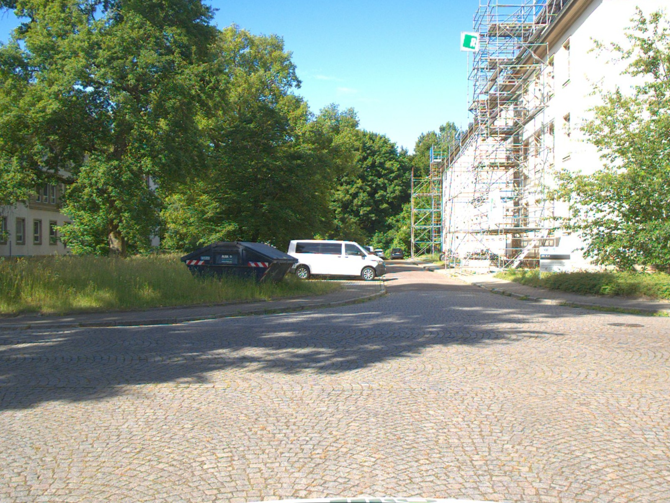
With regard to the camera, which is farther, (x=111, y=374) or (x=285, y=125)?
(x=285, y=125)

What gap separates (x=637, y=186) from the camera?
21.7 metres

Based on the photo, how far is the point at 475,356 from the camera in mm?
9583

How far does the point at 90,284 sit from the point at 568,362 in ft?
46.8

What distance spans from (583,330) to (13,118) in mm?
30856

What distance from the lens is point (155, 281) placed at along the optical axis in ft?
65.7

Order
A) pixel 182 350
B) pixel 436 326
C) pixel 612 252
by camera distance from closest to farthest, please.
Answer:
pixel 182 350
pixel 436 326
pixel 612 252

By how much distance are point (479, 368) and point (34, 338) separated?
783cm

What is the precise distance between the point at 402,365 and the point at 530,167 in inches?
1351

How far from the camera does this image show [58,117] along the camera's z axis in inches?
1466

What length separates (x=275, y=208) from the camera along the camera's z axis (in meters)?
49.1

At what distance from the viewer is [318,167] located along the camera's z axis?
2070 inches

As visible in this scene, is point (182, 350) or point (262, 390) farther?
point (182, 350)

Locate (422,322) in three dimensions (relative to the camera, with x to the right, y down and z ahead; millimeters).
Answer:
(1805, 1390, 13927)

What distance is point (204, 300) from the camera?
18.8 m

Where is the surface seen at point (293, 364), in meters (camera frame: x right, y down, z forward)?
(-0.55, 1.43, 9.02)

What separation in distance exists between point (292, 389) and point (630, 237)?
772 inches

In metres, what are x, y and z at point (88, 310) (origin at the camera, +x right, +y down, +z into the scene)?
(-6.17, 1.41, 17.08)

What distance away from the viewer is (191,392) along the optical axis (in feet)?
23.7

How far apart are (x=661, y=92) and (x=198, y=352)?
2005 centimetres

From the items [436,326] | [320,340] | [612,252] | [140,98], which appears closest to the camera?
[320,340]

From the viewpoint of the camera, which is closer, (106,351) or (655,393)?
(655,393)

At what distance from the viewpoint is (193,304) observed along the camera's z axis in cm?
1855
